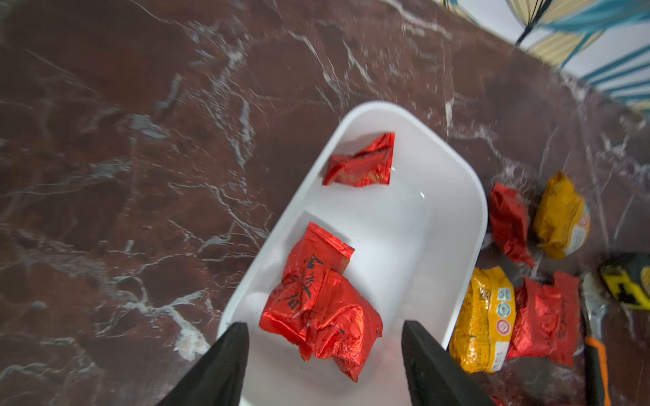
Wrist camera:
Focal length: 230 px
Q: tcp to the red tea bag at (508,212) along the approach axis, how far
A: Approx. 17.5 cm
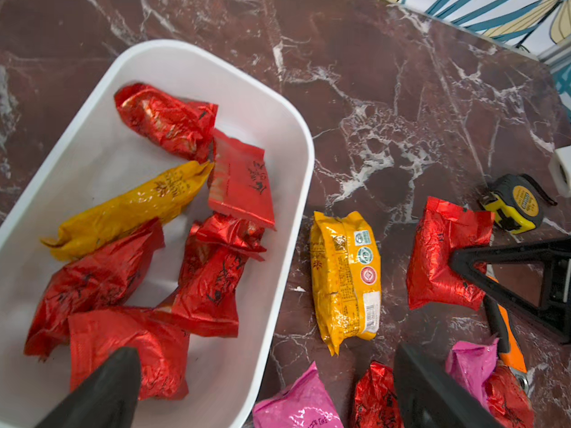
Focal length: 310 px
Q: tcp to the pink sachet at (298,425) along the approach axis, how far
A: Approx. 5.4 cm
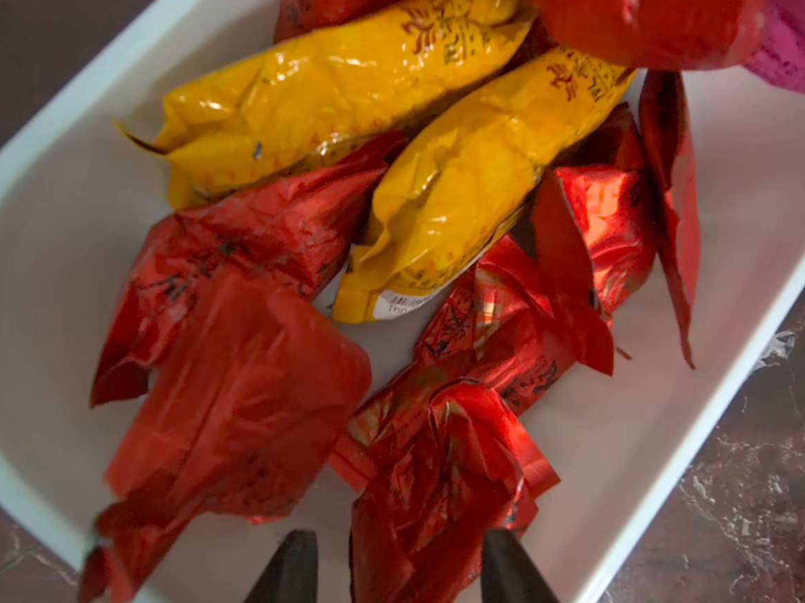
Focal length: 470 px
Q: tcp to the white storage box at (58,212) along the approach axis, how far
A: Approx. 3.8 cm
